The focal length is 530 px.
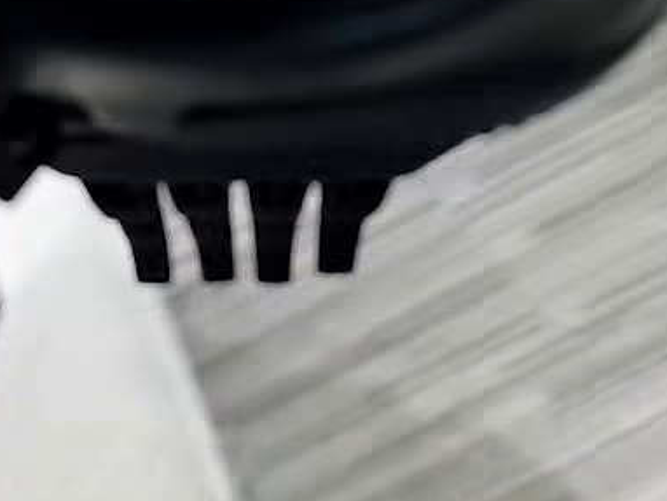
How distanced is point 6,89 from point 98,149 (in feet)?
0.043

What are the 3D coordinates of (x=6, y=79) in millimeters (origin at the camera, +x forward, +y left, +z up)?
(51, 33, 18)

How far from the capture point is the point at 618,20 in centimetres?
6.1

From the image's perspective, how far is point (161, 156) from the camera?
0.067 metres

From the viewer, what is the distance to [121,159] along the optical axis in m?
0.067

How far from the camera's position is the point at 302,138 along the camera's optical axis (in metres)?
0.066

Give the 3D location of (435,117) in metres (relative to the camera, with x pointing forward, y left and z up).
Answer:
(0.065, -0.011, 0.015)

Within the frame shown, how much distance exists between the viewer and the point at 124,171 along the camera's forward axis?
7.0 cm

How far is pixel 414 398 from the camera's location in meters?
0.628

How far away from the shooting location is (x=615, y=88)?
2.674 ft

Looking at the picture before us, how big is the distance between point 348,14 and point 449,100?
0.017 metres

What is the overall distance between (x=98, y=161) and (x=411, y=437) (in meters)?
0.594

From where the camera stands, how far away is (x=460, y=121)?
6.7cm

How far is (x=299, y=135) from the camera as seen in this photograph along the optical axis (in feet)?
0.213

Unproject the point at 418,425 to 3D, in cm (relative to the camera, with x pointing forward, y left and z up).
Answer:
(61.0, -9.6, -20.2)
